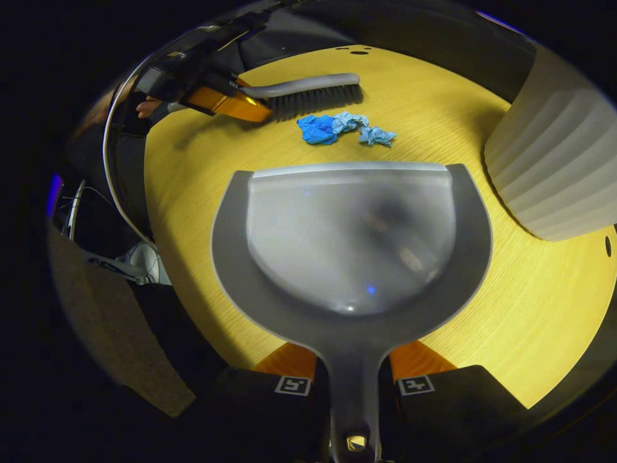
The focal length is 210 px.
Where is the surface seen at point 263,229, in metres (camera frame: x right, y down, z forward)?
(-0.040, -0.002, 0.182)

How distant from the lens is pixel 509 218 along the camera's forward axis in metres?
0.15

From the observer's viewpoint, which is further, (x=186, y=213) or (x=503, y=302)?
(x=186, y=213)

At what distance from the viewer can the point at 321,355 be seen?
92 mm

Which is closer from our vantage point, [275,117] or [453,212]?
[453,212]

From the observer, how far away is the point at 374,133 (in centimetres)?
20.4

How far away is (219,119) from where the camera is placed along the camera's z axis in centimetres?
32.1

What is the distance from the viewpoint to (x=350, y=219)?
165 mm

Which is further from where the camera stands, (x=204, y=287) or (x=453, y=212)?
(x=204, y=287)

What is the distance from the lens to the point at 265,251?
174 mm

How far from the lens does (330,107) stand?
0.845ft

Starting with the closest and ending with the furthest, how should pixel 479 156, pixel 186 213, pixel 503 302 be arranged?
pixel 503 302
pixel 479 156
pixel 186 213

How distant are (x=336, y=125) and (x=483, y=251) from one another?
217 millimetres

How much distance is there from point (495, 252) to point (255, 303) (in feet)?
0.76

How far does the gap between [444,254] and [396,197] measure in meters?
0.07

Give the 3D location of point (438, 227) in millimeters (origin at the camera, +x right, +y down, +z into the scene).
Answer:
(103, -4, 141)

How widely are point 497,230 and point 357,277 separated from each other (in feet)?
0.56

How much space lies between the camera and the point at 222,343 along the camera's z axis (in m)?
0.18

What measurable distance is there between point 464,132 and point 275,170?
10.55 inches

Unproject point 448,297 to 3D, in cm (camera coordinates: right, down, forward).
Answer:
(8.6, 4.8, 10.1)

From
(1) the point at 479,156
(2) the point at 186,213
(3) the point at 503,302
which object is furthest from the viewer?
(2) the point at 186,213

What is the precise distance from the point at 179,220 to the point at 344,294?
0.25m

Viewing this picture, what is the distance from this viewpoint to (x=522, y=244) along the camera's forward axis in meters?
0.14
